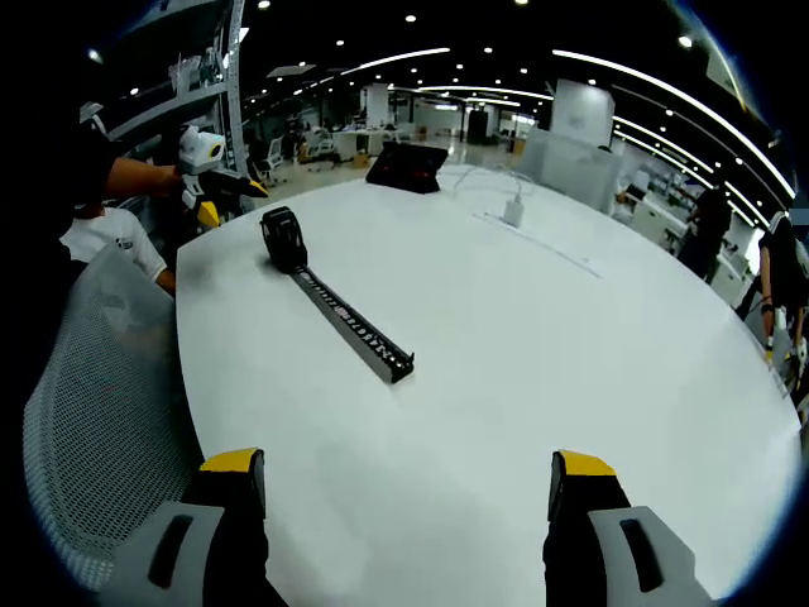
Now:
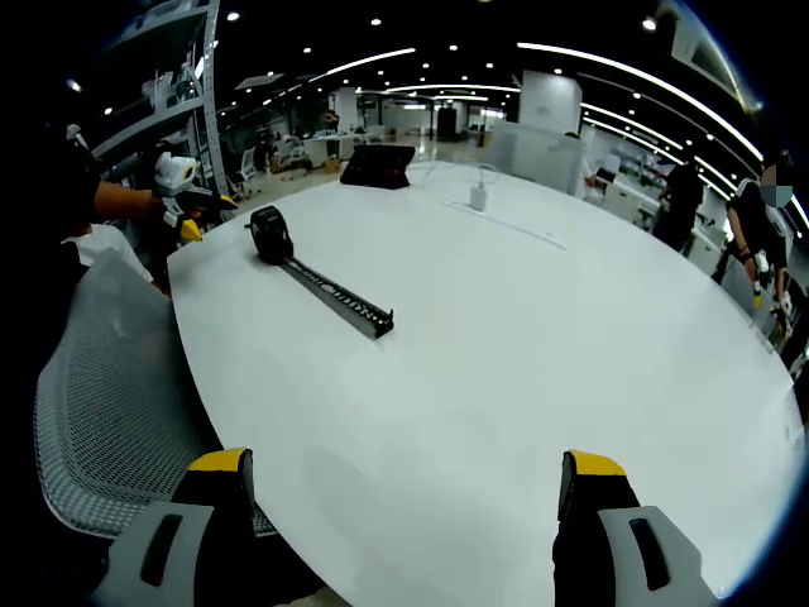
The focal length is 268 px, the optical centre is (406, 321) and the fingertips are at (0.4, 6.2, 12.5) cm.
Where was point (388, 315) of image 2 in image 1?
[408, 358]
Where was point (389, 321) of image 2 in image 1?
[408, 364]
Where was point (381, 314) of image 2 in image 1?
[400, 355]
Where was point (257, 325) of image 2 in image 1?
[259, 346]
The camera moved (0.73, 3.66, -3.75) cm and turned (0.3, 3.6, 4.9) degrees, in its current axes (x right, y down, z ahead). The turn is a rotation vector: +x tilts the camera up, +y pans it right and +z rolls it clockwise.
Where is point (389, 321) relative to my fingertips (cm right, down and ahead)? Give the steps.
In image 1: (408, 364)
Lens distortion: small
Corrected for the turn = (408, 364) rotated by (-0.3, -3.6, -4.9) degrees = (395, 366)
Parallax in y = 366 − 321 = 45 px
Pixels from centre = 366 − 321 = 45 px
Depth = (focal length × move down − pixels from centre × move ahead) ÷ parallax = (268 × 3.66 − 45 × (-3.75)) ÷ 45 = (980.88 − (-168.75)) ÷ 45 = 1149.63 ÷ 45 = 25.5 cm
Right of the camera = (x − centre x) × depth ÷ focal length = (389 − 406) × 25.5 ÷ 268 = -1.6 cm
Down from the camera = (y − centre y) × depth ÷ focal length = (321 − 321) × 25.5 ÷ 268 = 0.0 cm
Offset = (right, down, depth) − fingertips = (-1.6, 0.0, 25.5) − (0.4, 6.2, 12.5) = (-2.0, -6.2, 13.0) cm
Is that point where the fingertips would close? no
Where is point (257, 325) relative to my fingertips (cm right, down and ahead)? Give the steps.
In image 1: (259, 346)
Lens distortion: too large to triangulate
Estimated depth ≈ 27.9 cm
Right of the camera ≈ -17.5 cm
Down from the camera ≈ 0.4 cm
Offset = (right, down, depth) − fingertips = (-17.5, 0.4, 27.9) − (0.4, 6.2, 12.5) = (-17.9, -5.8, 15.4) cm
Is that point where the fingertips would close? no
